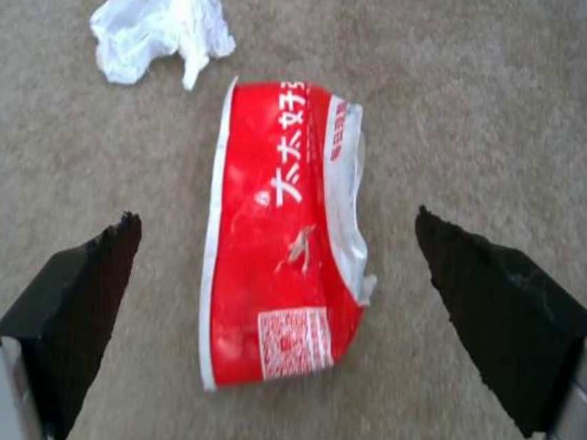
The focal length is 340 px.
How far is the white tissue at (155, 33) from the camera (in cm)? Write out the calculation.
Actual size ≈ 10.8 cm
Edge pixels: (92, 33), (231, 33)
Apparent size = 231 − 92 = 139 px
Depth = focal length × actual size ÷ apparent size = 340 × 10.8 ÷ 139 = 26.4 cm
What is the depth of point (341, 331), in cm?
17.2
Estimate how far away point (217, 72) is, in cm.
27.4
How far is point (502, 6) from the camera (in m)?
0.331
